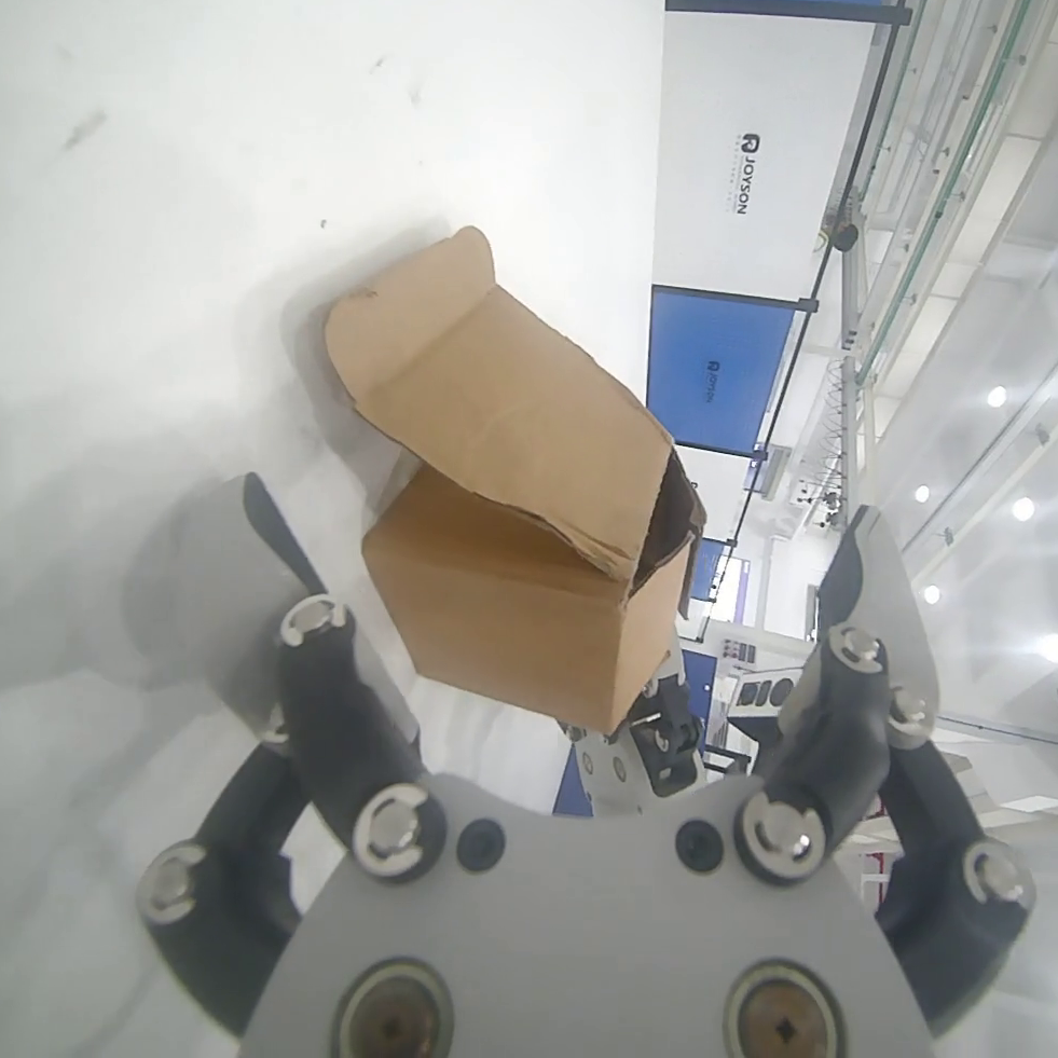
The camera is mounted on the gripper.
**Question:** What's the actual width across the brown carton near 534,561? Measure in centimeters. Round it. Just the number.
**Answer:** 10

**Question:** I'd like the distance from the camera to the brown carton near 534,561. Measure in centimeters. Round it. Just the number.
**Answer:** 14

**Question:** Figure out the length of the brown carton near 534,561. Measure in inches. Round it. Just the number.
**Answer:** 6

